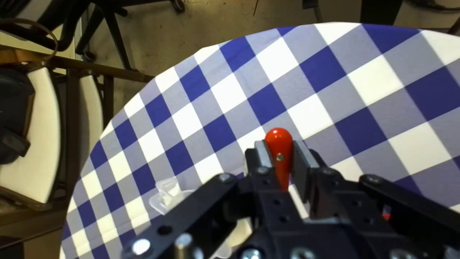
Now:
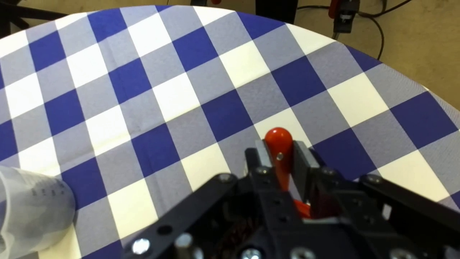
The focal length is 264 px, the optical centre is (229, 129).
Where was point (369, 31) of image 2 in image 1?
out of view
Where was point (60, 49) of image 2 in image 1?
[204, 81]
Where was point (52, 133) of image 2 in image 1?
[214, 151]
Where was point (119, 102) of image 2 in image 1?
[261, 124]
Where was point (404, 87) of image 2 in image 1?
out of view
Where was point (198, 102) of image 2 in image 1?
[331, 121]
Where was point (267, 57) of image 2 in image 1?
[400, 70]
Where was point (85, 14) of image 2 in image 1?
[217, 47]
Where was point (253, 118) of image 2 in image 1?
[387, 133]
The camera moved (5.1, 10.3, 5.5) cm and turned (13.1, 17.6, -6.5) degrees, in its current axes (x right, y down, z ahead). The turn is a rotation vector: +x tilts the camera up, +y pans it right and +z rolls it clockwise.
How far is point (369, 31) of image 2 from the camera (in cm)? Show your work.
Same point in image 1: out of view, so can't triangulate
Estimated depth: about 111.2 cm
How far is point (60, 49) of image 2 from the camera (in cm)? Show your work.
Same point in image 1: (204, 81)
Lens distortion: small
Corrected for the turn = (204, 81) rotated by (-13.1, -17.6, 6.5) degrees = (121, 133)
Disparity in y = 133 - 49 = 84 px
Pixels from centre = 133 - 129 = 4 px
Depth = (focal length * move down - pixels from centre * move ahead) / disparity = (264 * 10.3 - 4 * 5.5) / 84 = (2719.2 - 22) / 84 = 2697.2 / 84 = 32.1 cm
